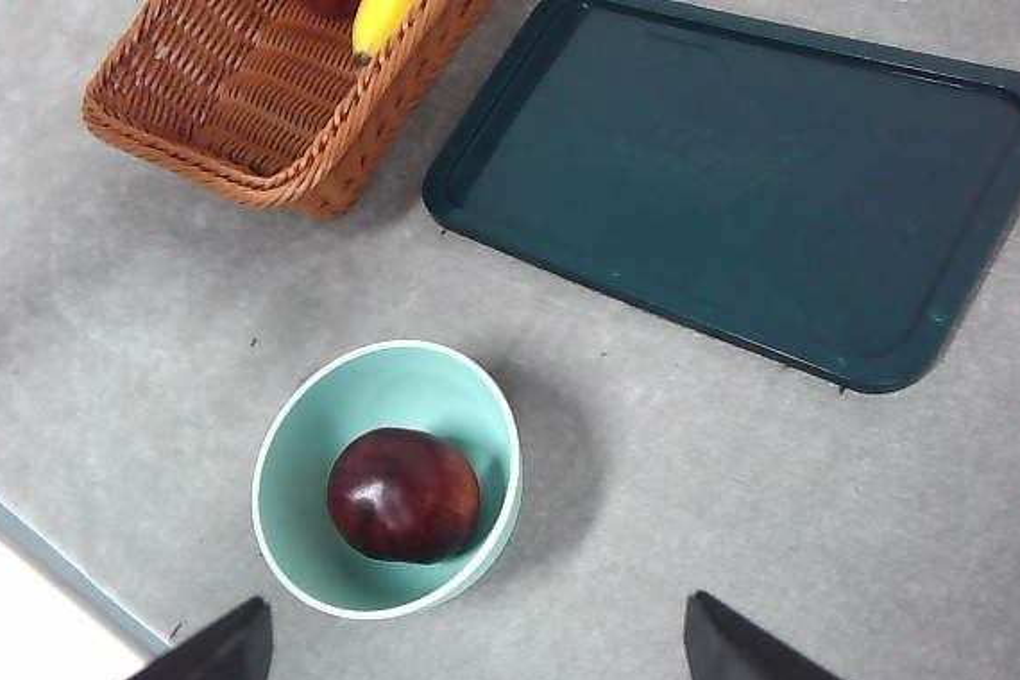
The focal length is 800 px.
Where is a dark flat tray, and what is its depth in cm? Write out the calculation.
Pixel: (732, 181)
Endpoints: (500, 62), (994, 254)
Span in pixels = sqrt((994 - 500)**2 + (254 - 62)**2) = 530 px
True span ~ 27.2 cm
Distance from the camera = focal length * true span / span in pixels = 800 * 27.2 / 530 = 41.1 cm
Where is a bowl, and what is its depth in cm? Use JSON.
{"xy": [296, 484], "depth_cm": 35.9}
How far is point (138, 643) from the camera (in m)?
0.408
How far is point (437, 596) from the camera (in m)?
0.302
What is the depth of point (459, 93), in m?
0.468
